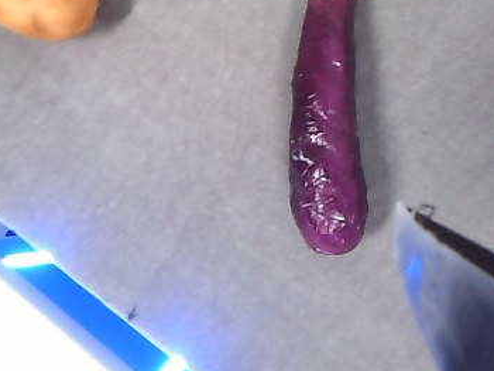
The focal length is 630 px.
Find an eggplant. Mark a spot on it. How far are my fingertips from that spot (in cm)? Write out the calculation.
Where the fingertips would meet: pixel (184, 223), depth ≈ 13.4 cm
Eggplant: pixel (328, 110), depth ≈ 34.2 cm
Forward = object depth - fingertip depth = 34.2 - 13.4 = 20.8 cm
Right of the fingertips ≈ 7.7 cm
Down from the fingertips ≈ -2.1 cm
Straight-line distance = sqrt(forward^2 + right^2 + down^2) = sqrt(20.8^2 + 7.7^2 + (-2.1)^2) = 22.3 cm
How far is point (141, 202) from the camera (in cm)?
40.1
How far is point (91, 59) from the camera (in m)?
0.416
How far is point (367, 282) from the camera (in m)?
0.363
